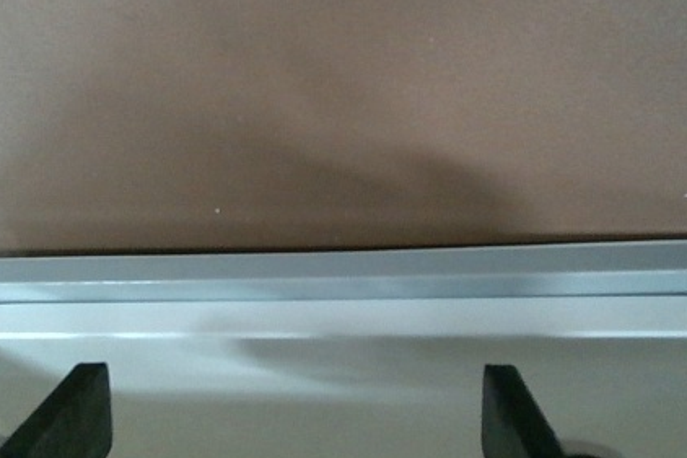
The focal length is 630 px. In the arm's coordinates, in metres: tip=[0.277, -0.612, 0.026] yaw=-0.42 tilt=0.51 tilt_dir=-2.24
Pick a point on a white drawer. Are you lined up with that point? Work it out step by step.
White drawer: pixel (349, 271)
Where the gripper would land: (304, 367)
Error right in the image ~ 0.010 m
Error up in the image ~ 0.023 m
Image right, in the arm's axes = (cos(yaw), sin(yaw)) = (cos(-0.42), sin(-0.42)) = (0.913, -0.408)
Image up, in the arm's axes = (-sin(yaw), cos(yaw)) = (0.408, 0.913)
Move = error right * image right + error up * image up = 0.010 * (0.913, -0.408) + 0.023 * (0.408, 0.913) = (0.019, 0.017) m
New position = tip + move = (0.277, -0.612) + (0.019, 0.017) = (0.296, -0.595) m
Length of the move = sqrt(0.019**2 + 0.017**2) = 0.025 m
Lined up (within 0.02 m)? 0.025 >= 0.02, so no
